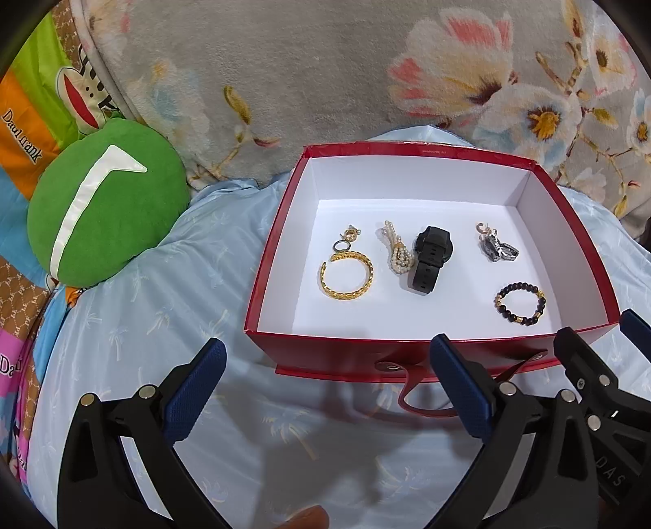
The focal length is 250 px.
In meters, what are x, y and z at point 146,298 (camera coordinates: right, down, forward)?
(-0.251, 0.048, 0.284)

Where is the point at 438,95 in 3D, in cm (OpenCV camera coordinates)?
(15.3, -22.8, 25.8)

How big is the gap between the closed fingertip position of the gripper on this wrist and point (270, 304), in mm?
71

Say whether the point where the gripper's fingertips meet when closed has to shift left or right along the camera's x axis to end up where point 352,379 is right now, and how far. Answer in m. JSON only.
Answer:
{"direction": "right", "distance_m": 0.024}

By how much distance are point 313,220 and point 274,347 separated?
0.200m

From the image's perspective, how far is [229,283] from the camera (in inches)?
11.16

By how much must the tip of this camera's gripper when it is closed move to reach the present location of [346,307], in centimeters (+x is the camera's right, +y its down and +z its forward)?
(2.2, 0.8, 11.8)

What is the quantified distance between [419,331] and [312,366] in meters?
0.107

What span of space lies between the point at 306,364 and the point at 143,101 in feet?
1.594

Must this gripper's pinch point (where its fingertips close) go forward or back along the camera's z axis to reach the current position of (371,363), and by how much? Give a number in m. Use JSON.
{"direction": "forward", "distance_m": 0.033}

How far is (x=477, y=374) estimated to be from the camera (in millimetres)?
72

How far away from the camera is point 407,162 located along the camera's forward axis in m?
0.290

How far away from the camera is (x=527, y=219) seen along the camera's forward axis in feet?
0.904

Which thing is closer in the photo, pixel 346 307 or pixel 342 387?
pixel 342 387

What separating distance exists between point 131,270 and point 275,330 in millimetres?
320

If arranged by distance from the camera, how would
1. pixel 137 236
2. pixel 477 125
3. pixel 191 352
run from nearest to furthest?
1. pixel 191 352
2. pixel 477 125
3. pixel 137 236

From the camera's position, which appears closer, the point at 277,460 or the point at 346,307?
the point at 277,460

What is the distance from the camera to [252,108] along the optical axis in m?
0.303

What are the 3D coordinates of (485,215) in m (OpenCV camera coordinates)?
(0.229, -0.069, 0.300)

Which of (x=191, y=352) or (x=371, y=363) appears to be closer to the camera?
(x=371, y=363)

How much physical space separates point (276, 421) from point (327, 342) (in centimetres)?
10.3

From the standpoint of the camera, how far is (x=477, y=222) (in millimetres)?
296

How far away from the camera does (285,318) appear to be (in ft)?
0.723

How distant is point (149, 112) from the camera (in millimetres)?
305

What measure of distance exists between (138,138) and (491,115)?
23.29 inches

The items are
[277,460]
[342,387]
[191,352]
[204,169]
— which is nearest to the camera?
[277,460]

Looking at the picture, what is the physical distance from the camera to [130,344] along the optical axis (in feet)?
0.773
